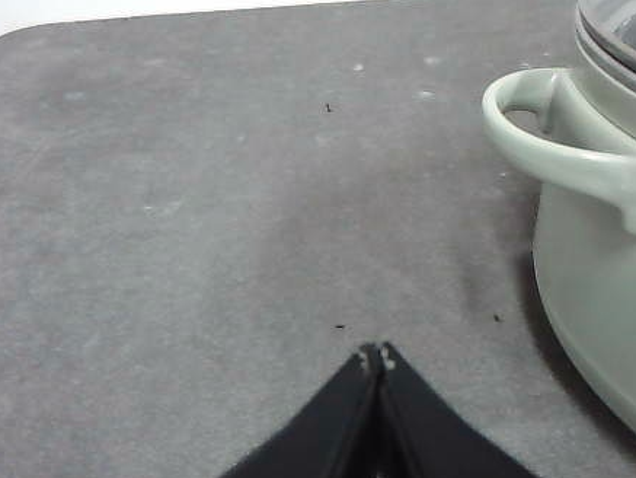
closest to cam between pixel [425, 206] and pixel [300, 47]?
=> Between pixel [425, 206] and pixel [300, 47], the one that comes first in depth is pixel [425, 206].
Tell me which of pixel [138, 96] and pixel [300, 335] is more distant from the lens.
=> Seen from the camera, of pixel [138, 96] and pixel [300, 335] the further one is pixel [138, 96].
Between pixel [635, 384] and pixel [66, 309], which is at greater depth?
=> Of the two, pixel [635, 384] and pixel [66, 309], the farther is pixel [66, 309].
